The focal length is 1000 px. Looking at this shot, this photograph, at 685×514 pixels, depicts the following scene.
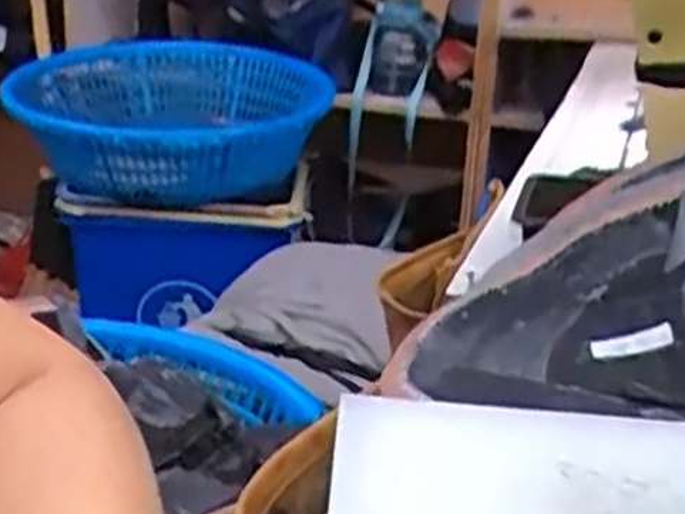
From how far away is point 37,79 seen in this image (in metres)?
1.923

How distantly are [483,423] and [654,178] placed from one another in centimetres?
28.7

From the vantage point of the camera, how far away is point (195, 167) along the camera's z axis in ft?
5.151

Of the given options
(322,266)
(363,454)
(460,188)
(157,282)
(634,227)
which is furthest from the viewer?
(460,188)

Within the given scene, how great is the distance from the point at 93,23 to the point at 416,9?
69.5cm

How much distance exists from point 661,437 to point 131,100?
1.738m

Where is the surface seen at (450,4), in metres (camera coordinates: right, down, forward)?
(0.259, -0.604, 2.380)

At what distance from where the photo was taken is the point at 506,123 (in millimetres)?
2048

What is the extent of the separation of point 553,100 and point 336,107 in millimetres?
515

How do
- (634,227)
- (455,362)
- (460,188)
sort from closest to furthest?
(455,362) < (634,227) < (460,188)

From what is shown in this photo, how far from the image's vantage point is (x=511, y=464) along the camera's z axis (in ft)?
1.359

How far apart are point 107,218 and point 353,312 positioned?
0.623 metres

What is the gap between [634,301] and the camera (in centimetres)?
59.5

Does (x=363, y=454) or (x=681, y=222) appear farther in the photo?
(x=681, y=222)

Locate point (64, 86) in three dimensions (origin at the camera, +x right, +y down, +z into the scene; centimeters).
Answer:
(-56.9, -35.0, 206.0)

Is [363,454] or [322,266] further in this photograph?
[322,266]

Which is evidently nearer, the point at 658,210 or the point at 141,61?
the point at 658,210

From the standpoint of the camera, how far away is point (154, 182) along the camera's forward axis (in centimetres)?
160.3

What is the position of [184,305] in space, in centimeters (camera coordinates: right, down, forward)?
(-27.2, 8.3, 173.0)

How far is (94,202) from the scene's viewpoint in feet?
5.444

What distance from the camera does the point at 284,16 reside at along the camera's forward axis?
2106 mm

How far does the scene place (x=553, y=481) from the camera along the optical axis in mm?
407

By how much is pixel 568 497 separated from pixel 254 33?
178.3 centimetres
